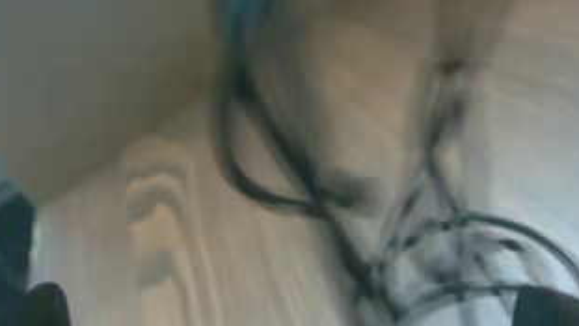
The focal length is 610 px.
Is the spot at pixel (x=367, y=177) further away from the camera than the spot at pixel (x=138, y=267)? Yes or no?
no
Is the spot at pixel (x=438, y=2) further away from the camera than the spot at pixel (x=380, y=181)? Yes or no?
yes
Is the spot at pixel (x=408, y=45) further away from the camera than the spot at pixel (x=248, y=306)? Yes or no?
yes
